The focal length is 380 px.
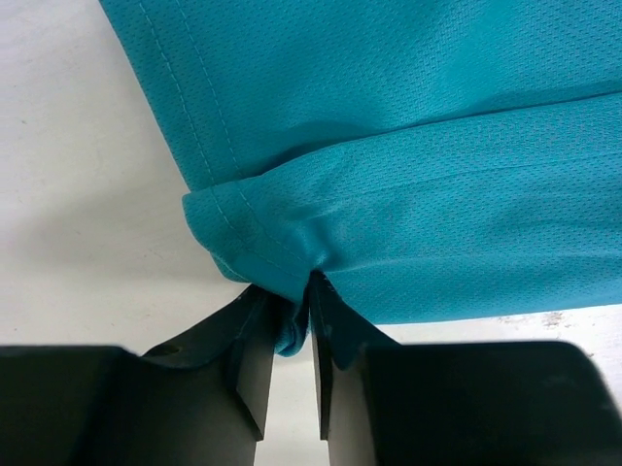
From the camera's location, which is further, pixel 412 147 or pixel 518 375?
pixel 412 147

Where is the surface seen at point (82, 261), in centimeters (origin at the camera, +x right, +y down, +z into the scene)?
(-8.7, 0.9, 14.8)

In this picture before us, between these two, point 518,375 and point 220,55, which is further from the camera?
point 220,55

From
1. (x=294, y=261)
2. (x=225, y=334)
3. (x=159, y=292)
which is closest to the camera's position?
(x=225, y=334)

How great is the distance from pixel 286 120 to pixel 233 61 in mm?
21

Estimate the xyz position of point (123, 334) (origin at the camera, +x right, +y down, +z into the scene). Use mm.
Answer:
(-84, 45, 176)

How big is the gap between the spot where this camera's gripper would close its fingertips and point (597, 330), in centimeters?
13.9

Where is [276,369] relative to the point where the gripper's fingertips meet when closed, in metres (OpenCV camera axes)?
(-0.009, 0.050, 0.043)

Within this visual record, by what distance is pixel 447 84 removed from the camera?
0.103m

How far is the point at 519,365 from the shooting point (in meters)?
0.033

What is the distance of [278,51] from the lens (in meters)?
0.098

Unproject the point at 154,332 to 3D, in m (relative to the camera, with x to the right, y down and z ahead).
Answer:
(-0.069, 0.043, 0.174)

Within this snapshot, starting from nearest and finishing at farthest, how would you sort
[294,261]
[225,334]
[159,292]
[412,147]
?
1. [225,334]
2. [412,147]
3. [294,261]
4. [159,292]

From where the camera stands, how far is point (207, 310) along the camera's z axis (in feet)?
0.537

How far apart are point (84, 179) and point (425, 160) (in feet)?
0.359

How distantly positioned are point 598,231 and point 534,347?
0.116m

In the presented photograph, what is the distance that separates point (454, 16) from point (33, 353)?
0.107 meters

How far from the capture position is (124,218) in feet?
0.440

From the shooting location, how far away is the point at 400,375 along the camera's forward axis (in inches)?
1.27

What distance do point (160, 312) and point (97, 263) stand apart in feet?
0.111

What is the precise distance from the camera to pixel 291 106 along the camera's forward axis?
10.6 cm

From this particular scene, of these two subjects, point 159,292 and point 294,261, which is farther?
point 159,292

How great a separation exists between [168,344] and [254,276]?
5.2 cm

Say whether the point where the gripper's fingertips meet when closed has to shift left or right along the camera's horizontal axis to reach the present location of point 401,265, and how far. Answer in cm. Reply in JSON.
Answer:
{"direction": "right", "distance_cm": 4.0}

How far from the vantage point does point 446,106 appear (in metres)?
0.107

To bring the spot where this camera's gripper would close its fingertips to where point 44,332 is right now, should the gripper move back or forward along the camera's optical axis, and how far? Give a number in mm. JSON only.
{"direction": "forward", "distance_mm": 27}

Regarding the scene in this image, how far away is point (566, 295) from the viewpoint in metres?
0.140
